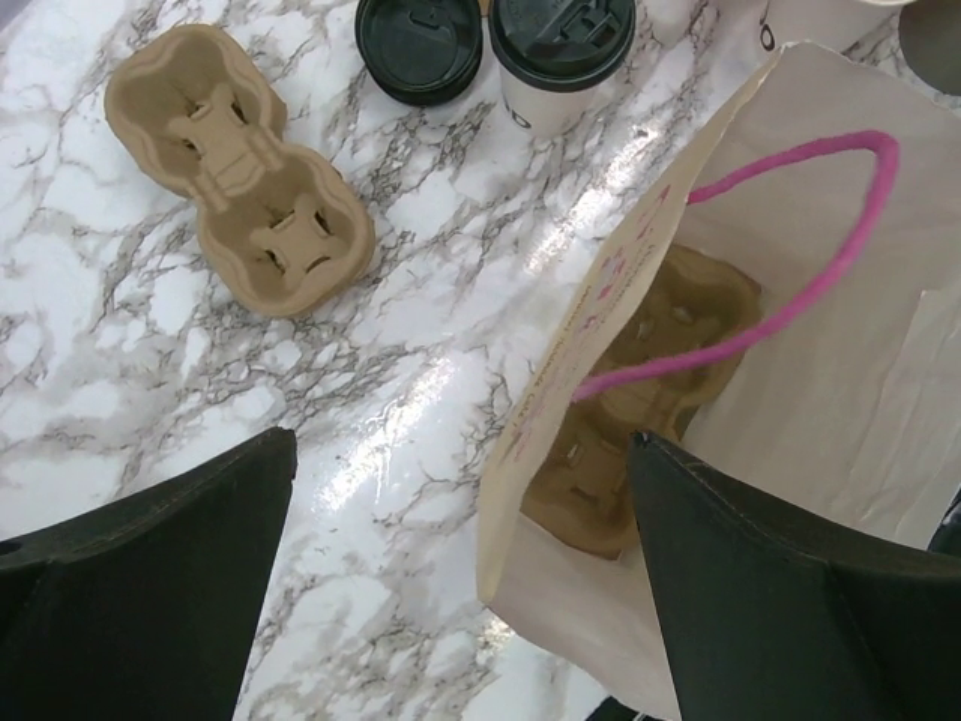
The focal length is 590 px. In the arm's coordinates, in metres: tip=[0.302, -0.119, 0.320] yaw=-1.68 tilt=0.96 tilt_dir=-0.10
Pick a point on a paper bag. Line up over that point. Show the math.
Paper bag: at (835, 416)
Spot straight below the gripper: (481, 427)
Error right in the picture ≈ 0.164 m
Error up in the picture ≈ 0.007 m
Picture right, in the arm's axes = (cos(yaw), sin(yaw)) = (cos(-1.68), sin(-1.68)) = (-0.109, -0.994)
Picture up, in the arm's axes = (-sin(yaw), cos(yaw)) = (0.994, -0.109)
Move = error right · picture right + error up · picture up = 0.164 · (-0.109, -0.994) + 0.007 · (0.994, -0.109) = (-0.011, -0.164) m
Target = tip + move = (0.302, -0.119) + (-0.011, -0.164) = (0.291, -0.283) m
Length of the move = √((-0.011)² + (-0.164)²) = 0.164 m
Already lined up (within 0.02 m)? 0.164 ≥ 0.02, so no
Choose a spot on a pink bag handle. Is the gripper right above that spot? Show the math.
Pink bag handle: at (876, 141)
Spot straight below the gripper: (481, 427)
Error right in the picture ≈ 0.149 m
Error up in the picture ≈ 0.108 m
Picture right, in the arm's axes = (cos(yaw), sin(yaw)) = (cos(-1.68), sin(-1.68)) = (-0.109, -0.994)
Picture up, in the arm's axes = (-sin(yaw), cos(yaw)) = (0.994, -0.109)
Move = error right · picture right + error up · picture up = 0.149 · (-0.109, -0.994) + 0.108 · (0.994, -0.109) = (0.091, -0.160) m
Target = tip + move = (0.302, -0.119) + (0.091, -0.160) = (0.393, -0.279) m
Length of the move = √(0.091² + (-0.160)²) = 0.184 m
Lined up (within 0.02 m)? 0.184 ≥ 0.02, so no
